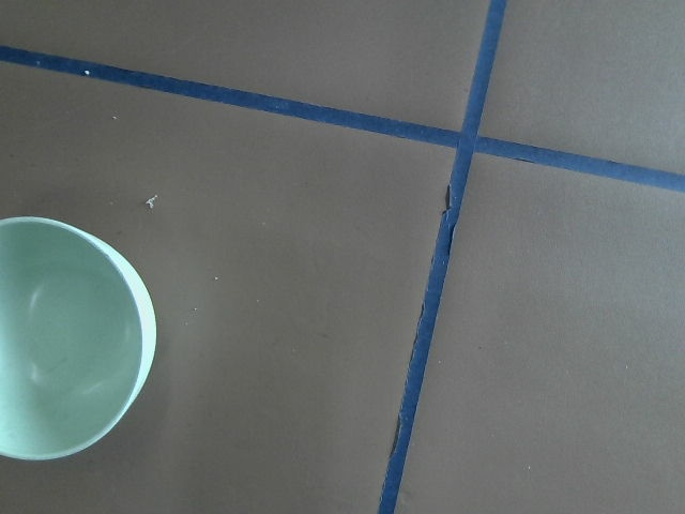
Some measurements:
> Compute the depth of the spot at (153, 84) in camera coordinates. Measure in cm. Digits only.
31.5
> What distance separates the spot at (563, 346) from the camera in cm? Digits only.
30.2
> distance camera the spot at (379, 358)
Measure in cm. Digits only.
31.0
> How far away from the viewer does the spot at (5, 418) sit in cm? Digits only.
29.1
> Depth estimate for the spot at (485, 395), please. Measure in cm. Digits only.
30.6
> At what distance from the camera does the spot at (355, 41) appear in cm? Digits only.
30.5
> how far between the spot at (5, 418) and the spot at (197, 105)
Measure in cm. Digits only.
22.1
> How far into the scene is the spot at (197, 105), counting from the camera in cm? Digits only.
31.4
